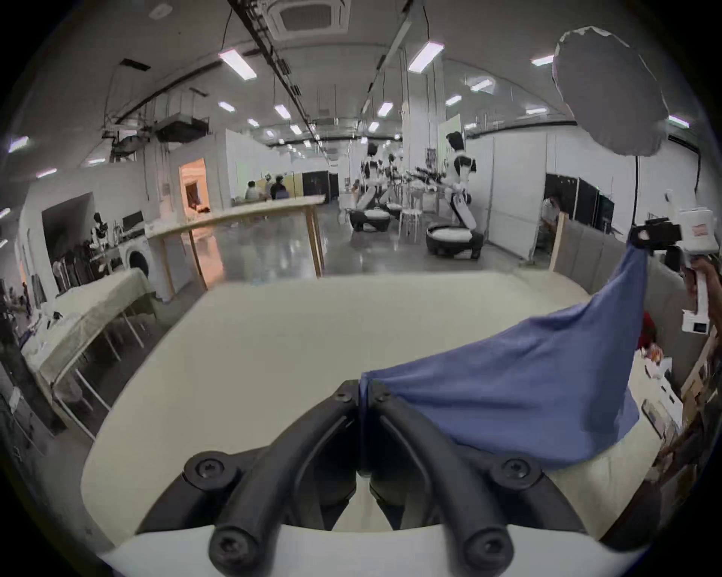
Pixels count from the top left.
In this photo, of the spot at (374, 177) and the spot at (443, 250), the more distant one is the spot at (374, 177).
In this photo, of the spot at (213, 166) and the spot at (238, 402), the more distant one is the spot at (213, 166).
In this photo, of the spot at (466, 279) and the spot at (504, 292), the more distant one is the spot at (466, 279).
